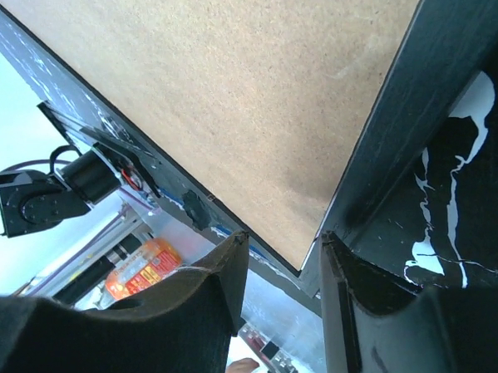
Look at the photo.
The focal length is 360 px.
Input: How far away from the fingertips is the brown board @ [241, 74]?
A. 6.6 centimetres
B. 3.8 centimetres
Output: A. 6.6 centimetres
